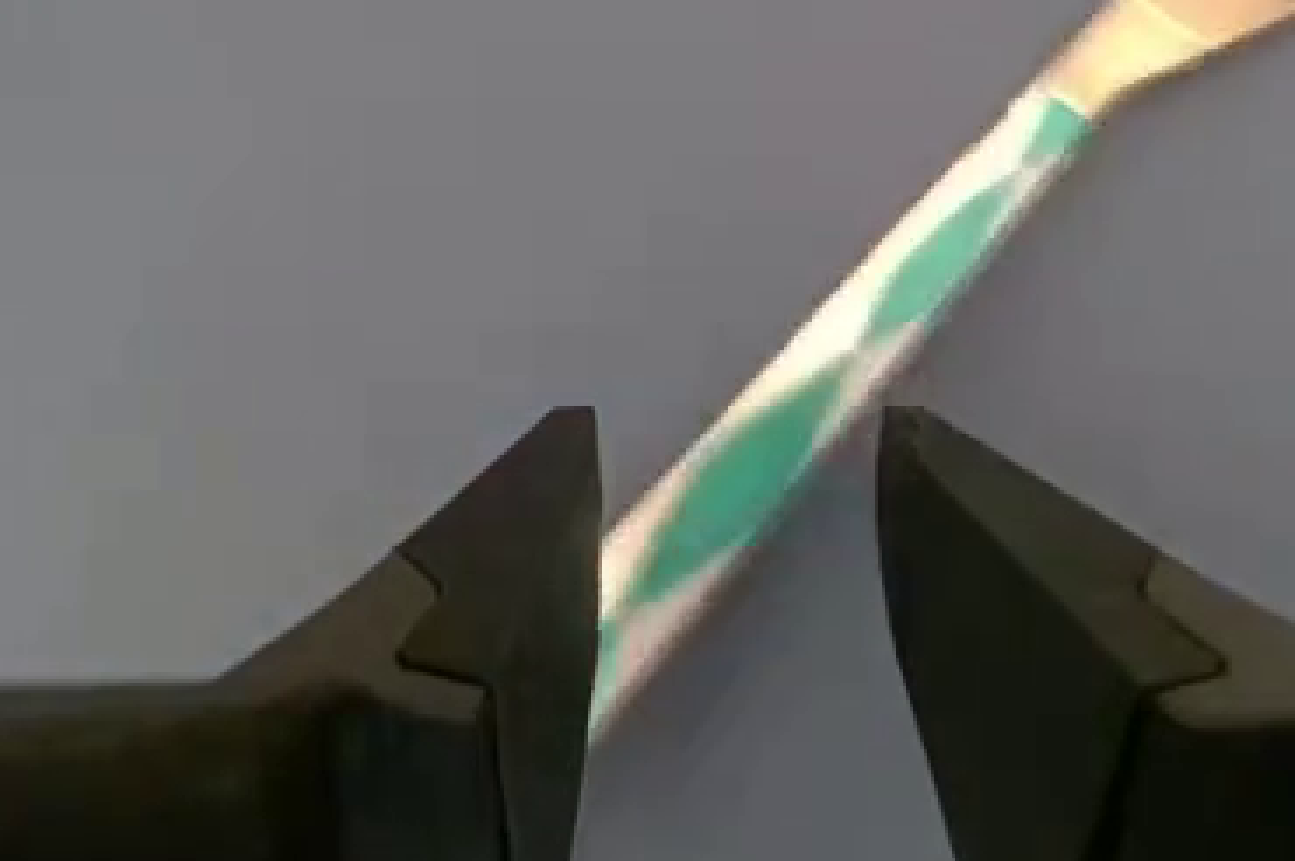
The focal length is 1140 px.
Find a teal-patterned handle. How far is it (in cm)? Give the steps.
Pixel: (680, 544)
Endpoints: (766, 366), (845, 430)
Apparent size = sqrt((845 - 766)^2 + (430 - 366)^2) = 102 px
Physical size ≈ 1.1 cm
Distance from the camera = focal length * physical size / apparent size = 1140 * 1.1 / 102 = 12.3 cm
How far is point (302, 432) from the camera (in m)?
0.137
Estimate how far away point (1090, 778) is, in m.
0.067
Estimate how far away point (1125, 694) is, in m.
0.063
